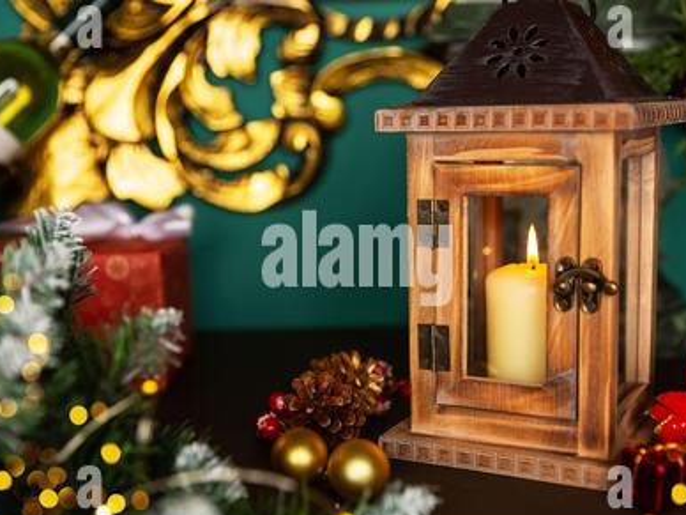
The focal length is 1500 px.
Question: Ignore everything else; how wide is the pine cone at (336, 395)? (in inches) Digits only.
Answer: 2.1

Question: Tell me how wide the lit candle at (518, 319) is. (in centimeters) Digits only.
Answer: 3.5

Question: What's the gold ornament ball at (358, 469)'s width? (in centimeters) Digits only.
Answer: 3.4

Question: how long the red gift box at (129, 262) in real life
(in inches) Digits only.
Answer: 5.6

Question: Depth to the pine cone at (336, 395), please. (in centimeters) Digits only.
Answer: 92.2

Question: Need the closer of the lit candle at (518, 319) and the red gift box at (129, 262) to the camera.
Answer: lit candle

